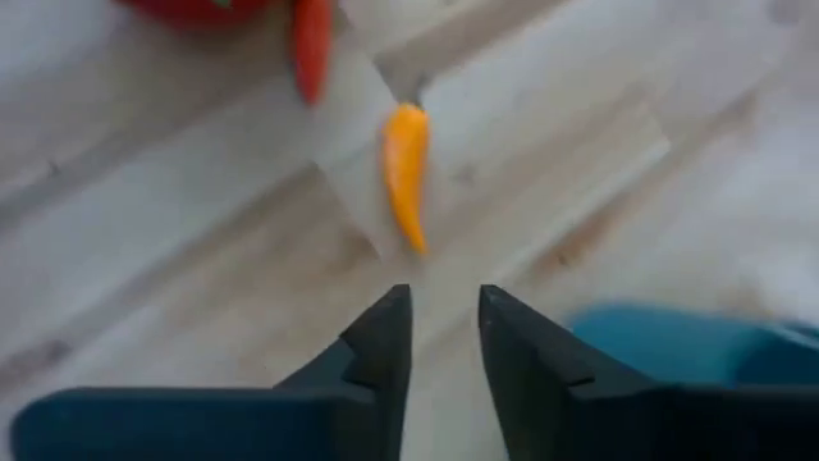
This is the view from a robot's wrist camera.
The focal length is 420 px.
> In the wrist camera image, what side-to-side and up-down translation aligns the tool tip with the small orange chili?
1.2cm left / 2.3cm up
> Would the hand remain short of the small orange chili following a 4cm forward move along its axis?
yes
